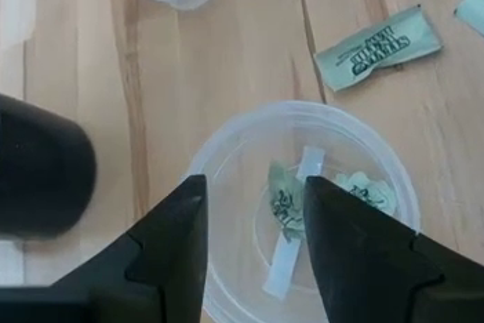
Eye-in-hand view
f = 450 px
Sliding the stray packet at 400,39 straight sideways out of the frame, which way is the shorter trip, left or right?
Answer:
right
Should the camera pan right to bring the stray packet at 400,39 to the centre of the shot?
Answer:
yes
